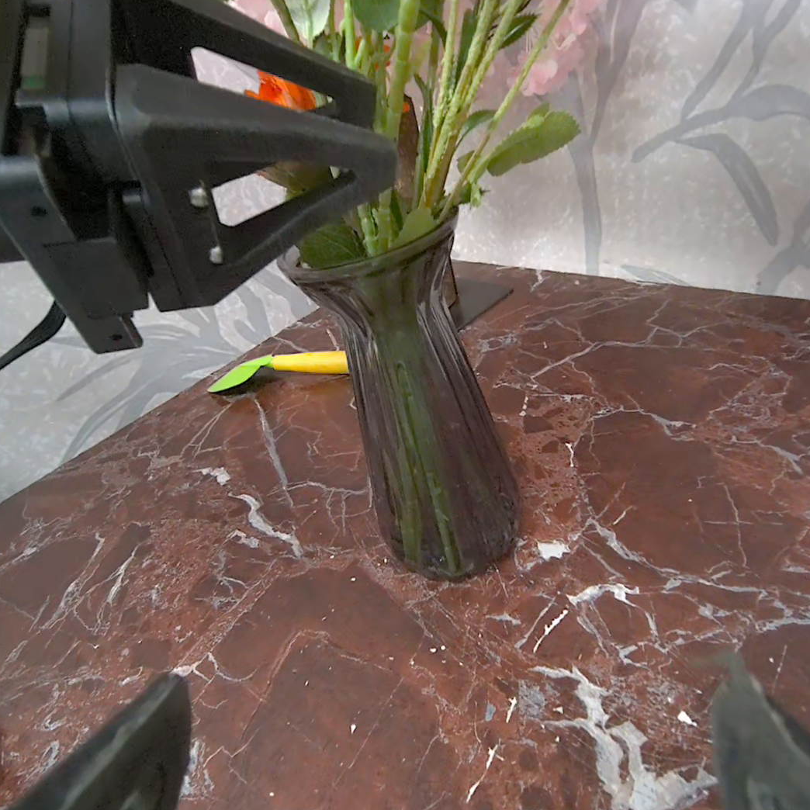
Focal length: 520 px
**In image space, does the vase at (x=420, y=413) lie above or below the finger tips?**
above

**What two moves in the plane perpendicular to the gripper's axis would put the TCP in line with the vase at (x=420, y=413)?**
0.018 metres to the left, 0.050 metres down

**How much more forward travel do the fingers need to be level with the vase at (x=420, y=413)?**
approximately 0.196 metres

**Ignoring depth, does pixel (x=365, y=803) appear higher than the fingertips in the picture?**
no

